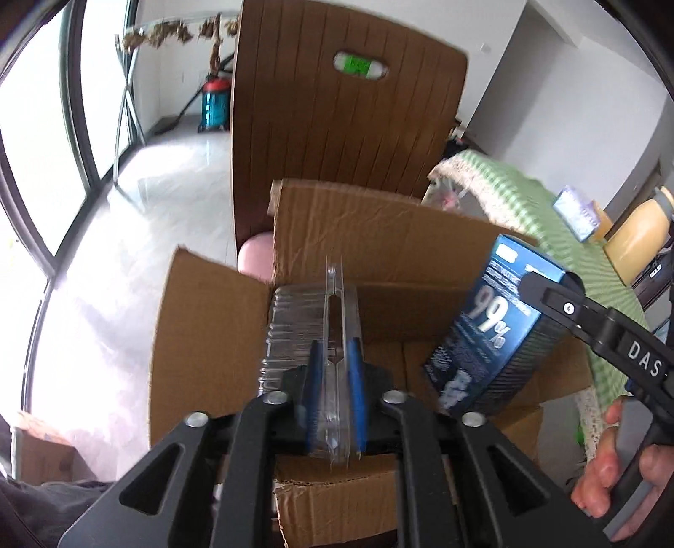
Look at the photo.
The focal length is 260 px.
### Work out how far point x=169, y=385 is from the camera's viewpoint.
Approximately 11.1 cm.

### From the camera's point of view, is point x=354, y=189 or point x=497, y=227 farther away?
I'd go with point x=497, y=227.

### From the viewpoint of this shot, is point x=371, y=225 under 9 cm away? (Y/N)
N

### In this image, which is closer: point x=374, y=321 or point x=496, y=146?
The nearer one is point x=374, y=321.

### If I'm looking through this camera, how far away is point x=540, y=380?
I'd say 21.1 cm.

